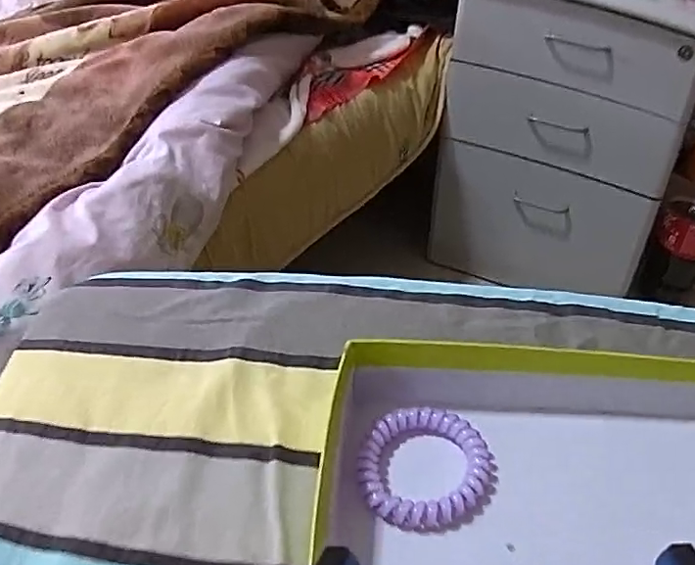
**For this image, determine the depth of the spot at pixel [623, 234]. Measure in centimetres.**
About 93.2 cm.

**depth from camera for the spot at pixel [657, 447]
Measure in centimetres.**
I'd say 22.4 cm.

**Estimate depth: the spot at pixel [444, 278]. Measure in centimetres.**
It's about 113.2 cm away.

**Judging by depth only, is the spot at pixel [477, 175] nearer to the viewer than the spot at pixel [559, 67]?**
No

